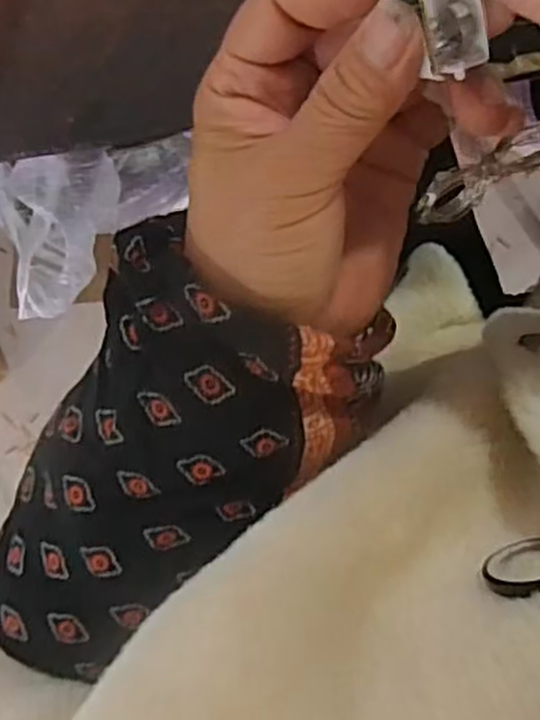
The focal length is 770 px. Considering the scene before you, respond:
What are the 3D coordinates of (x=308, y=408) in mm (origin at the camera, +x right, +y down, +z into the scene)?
(12, 14, 242)

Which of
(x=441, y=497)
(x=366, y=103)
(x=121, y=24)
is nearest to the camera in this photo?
(x=366, y=103)

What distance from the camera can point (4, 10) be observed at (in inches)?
11.38

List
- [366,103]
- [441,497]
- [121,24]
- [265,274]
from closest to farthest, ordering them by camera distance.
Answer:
[366,103] < [265,274] < [441,497] < [121,24]

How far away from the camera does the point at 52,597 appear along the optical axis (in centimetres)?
28.1

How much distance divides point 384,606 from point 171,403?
82 millimetres

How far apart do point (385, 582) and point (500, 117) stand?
12.6 cm

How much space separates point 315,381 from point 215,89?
0.091 m

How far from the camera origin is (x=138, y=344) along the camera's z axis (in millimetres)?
232

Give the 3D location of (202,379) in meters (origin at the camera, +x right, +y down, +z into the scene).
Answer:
(-0.020, 0.005, 0.229)

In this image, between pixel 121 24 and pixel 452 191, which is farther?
pixel 121 24

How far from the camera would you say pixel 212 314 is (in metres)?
0.214

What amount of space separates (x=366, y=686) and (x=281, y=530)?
0.047 metres

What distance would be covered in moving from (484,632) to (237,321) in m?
0.101

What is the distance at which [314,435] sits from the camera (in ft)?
0.803

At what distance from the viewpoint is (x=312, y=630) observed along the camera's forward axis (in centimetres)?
20.2

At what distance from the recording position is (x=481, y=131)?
0.186 meters

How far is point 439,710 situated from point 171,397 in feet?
0.354

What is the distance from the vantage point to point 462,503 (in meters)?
0.232

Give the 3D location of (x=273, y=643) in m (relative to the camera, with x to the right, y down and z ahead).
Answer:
(0.001, 0.068, 0.199)

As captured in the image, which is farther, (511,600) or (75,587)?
(75,587)

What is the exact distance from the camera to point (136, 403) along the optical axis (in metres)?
0.240
